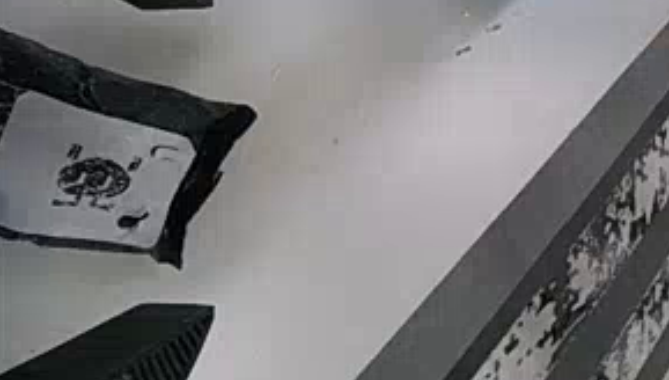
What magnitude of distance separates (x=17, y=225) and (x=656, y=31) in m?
0.573

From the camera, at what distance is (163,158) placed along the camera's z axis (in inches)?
8.63

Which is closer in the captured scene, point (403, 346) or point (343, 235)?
point (343, 235)

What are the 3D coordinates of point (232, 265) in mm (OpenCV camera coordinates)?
(-56, 42, 295)

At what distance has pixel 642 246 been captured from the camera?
220.7 cm

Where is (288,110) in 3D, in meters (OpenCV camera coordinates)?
(-0.026, -0.046, 0.290)

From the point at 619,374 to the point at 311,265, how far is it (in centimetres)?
259.8

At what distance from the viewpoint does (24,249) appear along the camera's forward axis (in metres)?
0.242

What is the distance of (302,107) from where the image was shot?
0.964 feet

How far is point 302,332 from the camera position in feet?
1.088

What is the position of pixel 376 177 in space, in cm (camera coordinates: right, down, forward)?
(2.8, -0.9, 33.4)

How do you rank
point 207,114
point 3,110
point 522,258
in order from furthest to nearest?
point 522,258 > point 207,114 > point 3,110

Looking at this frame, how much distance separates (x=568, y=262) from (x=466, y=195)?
1.722 metres

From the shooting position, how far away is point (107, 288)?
26.5 centimetres

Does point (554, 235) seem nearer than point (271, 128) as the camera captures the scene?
No

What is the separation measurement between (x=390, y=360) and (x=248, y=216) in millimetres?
1280

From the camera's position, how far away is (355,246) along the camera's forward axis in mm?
338

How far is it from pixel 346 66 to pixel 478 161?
0.143m

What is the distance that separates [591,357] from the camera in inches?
84.57

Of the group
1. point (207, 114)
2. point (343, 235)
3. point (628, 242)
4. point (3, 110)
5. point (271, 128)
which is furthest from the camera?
point (628, 242)

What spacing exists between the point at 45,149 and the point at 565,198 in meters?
1.864

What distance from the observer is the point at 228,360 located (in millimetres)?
308

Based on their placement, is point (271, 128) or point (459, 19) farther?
point (459, 19)
